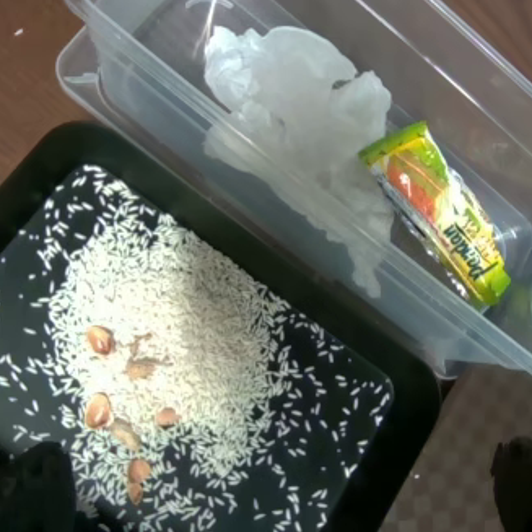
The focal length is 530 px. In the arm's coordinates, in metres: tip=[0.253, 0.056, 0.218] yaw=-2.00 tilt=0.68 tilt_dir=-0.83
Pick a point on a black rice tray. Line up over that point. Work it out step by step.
Black rice tray: pixel (264, 410)
Going straight down, the gripper lands at: (161, 396)
Error right in the image ≈ 0.062 m
Error up in the image ≈ -0.008 m
Image right, in the arm's axes = (cos(yaw), sin(yaw)) = (cos(-2.00), sin(-2.00)) = (-0.416, -0.909)
Image up, in the arm's axes = (-sin(yaw), cos(yaw)) = (0.909, -0.416)
Move = error right × image right + error up × image up = 0.062 × (-0.416, -0.909) + (-0.008) × (0.909, -0.416) = (-0.033, -0.053) m
Target = tip + move = (0.253, 0.056) + (-0.033, -0.053) = (0.220, 0.003) m
Length of the move = √((-0.033)² + (-0.053)²) = 0.062 m
Lined up before moving (within 0.02 m)? 0.062 ≥ 0.02, so no
